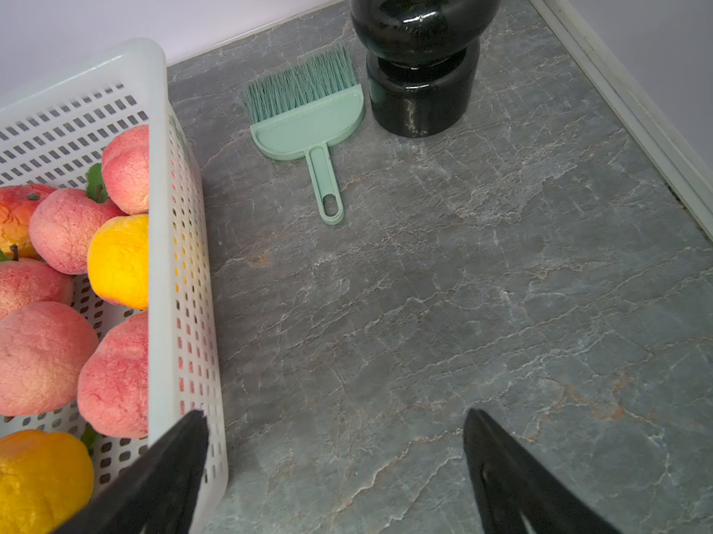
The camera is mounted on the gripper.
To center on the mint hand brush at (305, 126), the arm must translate left.
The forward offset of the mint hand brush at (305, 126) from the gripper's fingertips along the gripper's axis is 26.0 cm.
